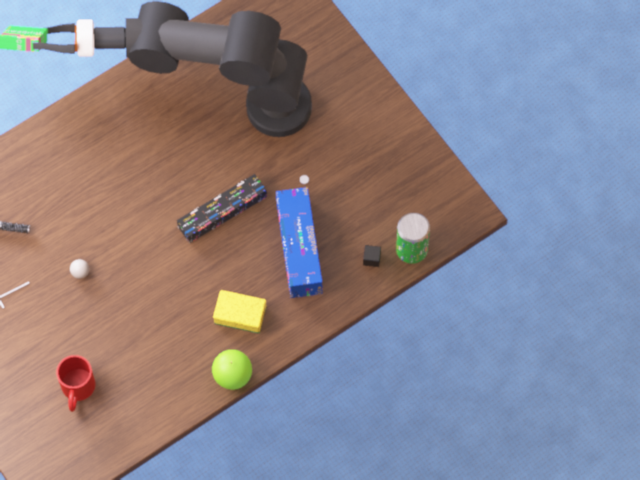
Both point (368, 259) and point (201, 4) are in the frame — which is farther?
point (201, 4)

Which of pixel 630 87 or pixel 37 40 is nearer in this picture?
pixel 37 40

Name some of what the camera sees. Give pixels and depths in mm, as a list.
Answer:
- box (299, 242): 4495 mm

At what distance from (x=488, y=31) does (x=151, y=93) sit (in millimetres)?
1200

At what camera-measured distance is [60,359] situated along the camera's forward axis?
4.471 m

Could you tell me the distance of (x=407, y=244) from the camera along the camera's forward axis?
445.5cm

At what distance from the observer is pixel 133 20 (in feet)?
15.086

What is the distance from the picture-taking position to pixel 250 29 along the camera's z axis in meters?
4.417

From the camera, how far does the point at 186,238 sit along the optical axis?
456.5 centimetres

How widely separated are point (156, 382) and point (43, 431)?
24.9cm

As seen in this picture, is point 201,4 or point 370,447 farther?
point 201,4

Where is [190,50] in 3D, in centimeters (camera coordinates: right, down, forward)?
(-26.9, -39.3, 451.7)

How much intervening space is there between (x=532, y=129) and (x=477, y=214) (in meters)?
0.929

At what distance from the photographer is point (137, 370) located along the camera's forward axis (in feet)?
14.635

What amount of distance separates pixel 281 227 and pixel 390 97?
412 millimetres

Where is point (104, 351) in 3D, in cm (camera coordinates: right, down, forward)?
(-44.3, 22.9, 447.8)

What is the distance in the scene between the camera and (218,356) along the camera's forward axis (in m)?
4.411

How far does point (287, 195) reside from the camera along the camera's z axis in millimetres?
4537
